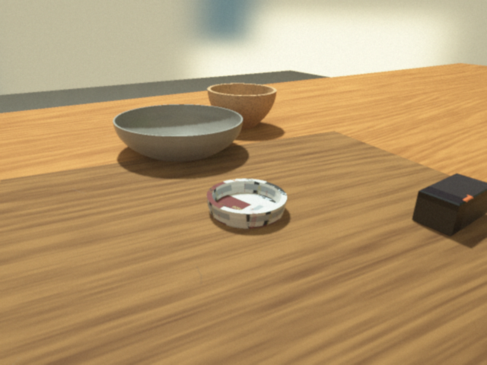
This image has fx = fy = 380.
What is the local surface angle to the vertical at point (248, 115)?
Roughly 31°
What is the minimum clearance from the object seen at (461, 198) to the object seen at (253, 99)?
Roughly 8 inches
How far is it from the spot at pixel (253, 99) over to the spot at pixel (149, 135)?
Roughly 6 inches
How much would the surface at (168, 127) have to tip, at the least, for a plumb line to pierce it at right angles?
Roughly 40°
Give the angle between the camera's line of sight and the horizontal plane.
Roughly 24°
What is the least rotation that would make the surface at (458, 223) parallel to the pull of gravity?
Roughly 1°
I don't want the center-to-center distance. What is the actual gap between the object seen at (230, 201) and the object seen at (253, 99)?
Roughly 6 inches
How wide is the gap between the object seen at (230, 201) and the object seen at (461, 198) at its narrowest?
Roughly 3 inches
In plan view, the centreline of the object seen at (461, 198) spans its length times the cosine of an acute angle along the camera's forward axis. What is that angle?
Roughly 51°
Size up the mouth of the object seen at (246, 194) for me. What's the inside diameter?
Roughly 2 inches
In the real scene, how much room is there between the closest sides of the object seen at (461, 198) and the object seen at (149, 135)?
Roughly 6 inches
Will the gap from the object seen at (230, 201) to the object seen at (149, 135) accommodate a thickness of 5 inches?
Nope
